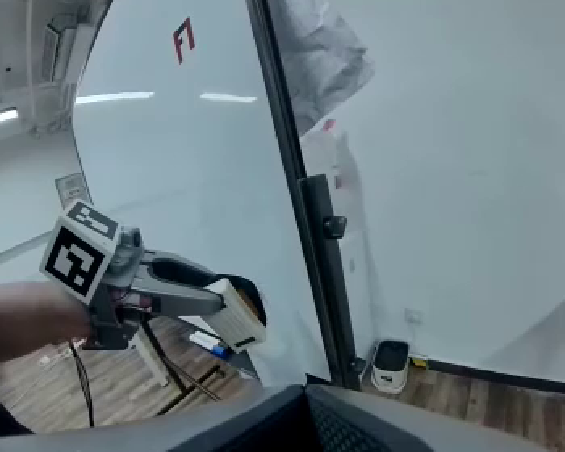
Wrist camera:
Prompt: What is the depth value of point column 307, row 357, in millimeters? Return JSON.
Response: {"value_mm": 357}

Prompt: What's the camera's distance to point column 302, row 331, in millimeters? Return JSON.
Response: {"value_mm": 345}

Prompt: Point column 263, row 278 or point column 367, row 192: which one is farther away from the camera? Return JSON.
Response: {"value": "point column 367, row 192"}

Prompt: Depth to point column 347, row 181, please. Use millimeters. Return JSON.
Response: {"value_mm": 1194}

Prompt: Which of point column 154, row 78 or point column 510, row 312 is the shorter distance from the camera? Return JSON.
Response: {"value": "point column 154, row 78"}

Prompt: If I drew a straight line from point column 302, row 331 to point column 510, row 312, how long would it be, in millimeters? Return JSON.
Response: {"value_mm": 1117}

